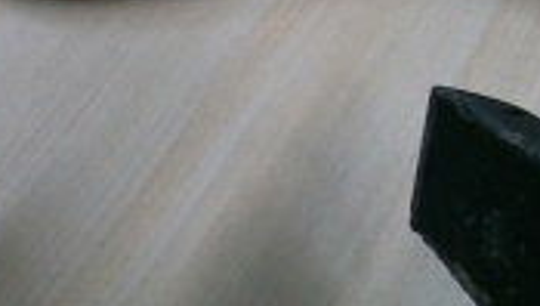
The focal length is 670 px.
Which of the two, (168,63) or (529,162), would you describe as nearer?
(529,162)

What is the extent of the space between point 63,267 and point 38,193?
15 mm

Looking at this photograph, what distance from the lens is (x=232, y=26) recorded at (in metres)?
0.142

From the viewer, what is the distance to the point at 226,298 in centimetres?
12.3

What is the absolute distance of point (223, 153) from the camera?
132 mm

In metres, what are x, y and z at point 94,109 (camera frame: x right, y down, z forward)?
(-0.034, -0.008, 0.128)

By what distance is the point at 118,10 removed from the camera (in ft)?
0.448

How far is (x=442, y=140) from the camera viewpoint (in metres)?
0.093

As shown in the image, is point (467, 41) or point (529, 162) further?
point (467, 41)

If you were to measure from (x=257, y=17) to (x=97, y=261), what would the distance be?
6.1cm

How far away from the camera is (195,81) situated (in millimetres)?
135

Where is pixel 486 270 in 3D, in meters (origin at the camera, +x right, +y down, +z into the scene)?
(0.024, 0.013, 0.088)

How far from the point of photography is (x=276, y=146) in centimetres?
13.5

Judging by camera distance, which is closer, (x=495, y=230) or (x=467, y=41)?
(x=495, y=230)

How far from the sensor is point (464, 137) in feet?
0.293

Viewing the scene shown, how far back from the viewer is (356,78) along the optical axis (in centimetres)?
14.4

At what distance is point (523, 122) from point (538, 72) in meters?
0.072

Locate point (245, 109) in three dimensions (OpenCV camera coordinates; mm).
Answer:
(-5, -9, 136)

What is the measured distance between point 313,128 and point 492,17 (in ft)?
0.163

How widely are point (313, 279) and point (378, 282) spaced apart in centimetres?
1.2
